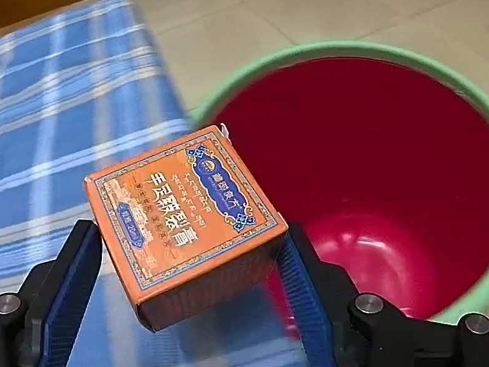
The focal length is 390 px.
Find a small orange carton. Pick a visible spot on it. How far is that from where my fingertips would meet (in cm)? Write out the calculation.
Where the fingertips would meet: pixel (195, 235), depth: about 12.9 cm
Small orange carton: pixel (192, 232), depth: about 9.9 cm
Ahead = object depth - fingertip depth = 9.9 - 12.9 = -3.0 cm
Right of the fingertips: about -0.1 cm
Down from the fingertips: about -0.9 cm
Total distance = sqrt(ahead^2 + right^2 + down^2) = sqrt((-3.0)^2 + (-0.1)^2 + (-0.9)^2) = 3.1 cm
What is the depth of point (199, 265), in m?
0.093
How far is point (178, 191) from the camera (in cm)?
10.8
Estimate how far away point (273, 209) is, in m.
0.102
